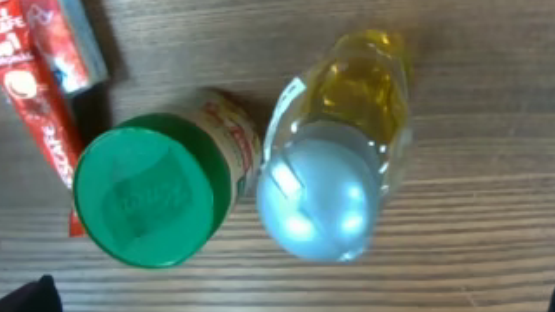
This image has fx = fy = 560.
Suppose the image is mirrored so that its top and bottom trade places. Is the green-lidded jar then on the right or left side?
left

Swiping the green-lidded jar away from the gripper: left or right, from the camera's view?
left

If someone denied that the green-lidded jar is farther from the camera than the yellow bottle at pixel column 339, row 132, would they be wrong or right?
wrong

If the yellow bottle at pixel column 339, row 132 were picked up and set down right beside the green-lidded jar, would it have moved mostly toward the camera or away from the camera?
away from the camera

